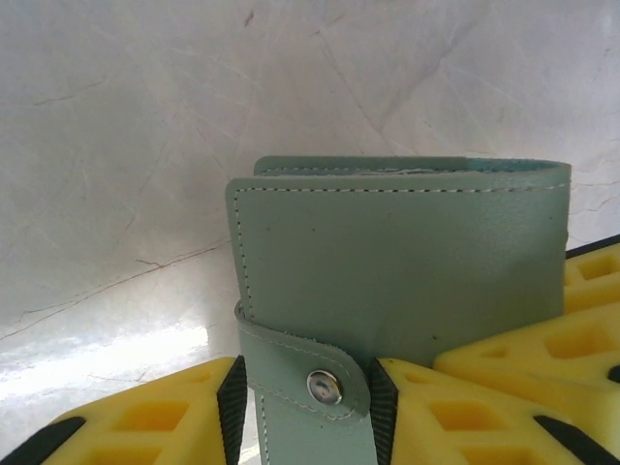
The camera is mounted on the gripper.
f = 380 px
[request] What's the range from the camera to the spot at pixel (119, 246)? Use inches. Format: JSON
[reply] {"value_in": 4.4}
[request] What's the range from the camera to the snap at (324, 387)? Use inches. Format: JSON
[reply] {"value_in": 3.6}
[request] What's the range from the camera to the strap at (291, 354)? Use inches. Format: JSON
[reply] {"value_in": 3.7}
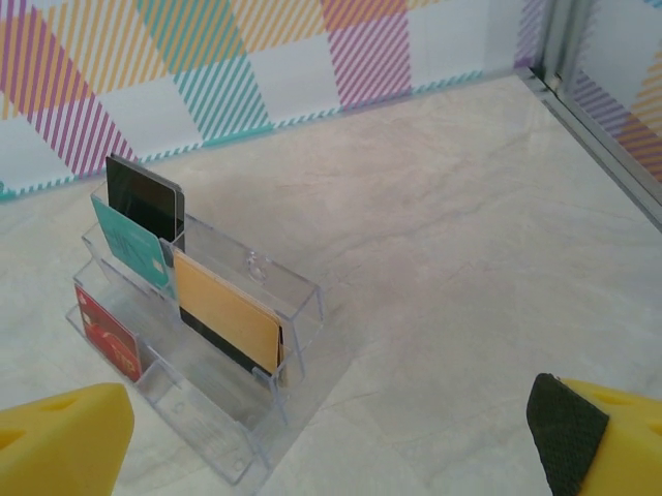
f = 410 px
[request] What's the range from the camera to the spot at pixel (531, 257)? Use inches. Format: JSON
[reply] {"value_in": 11.9}
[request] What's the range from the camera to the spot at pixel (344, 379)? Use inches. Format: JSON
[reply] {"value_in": 10.6}
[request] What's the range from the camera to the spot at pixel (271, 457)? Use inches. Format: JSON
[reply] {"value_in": 9.7}
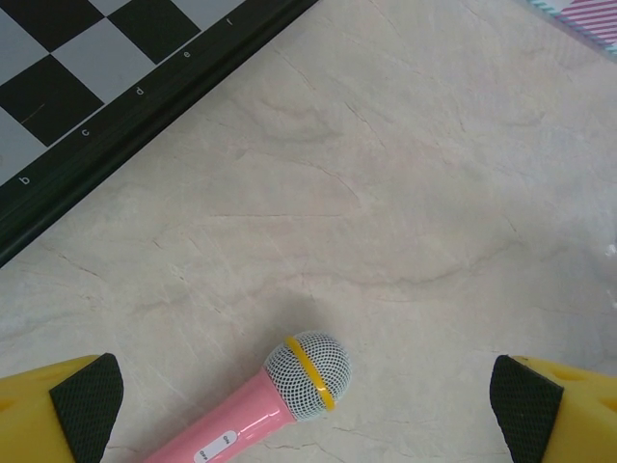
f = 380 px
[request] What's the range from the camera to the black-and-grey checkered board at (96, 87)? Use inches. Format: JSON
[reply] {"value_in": 8.5}
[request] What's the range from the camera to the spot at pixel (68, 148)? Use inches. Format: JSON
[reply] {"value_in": 8.2}
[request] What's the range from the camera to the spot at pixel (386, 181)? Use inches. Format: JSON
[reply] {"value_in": 12.5}
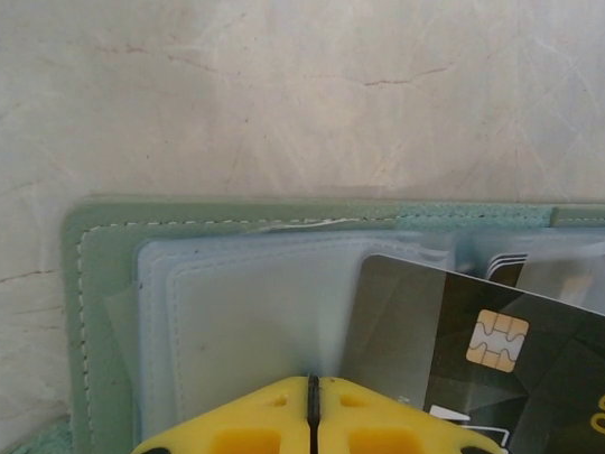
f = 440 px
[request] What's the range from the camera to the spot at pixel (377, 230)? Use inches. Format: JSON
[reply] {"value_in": 3.4}
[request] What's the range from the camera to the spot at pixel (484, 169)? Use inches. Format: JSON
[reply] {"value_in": 3.7}
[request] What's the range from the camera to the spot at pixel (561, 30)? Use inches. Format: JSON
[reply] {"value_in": 3.5}
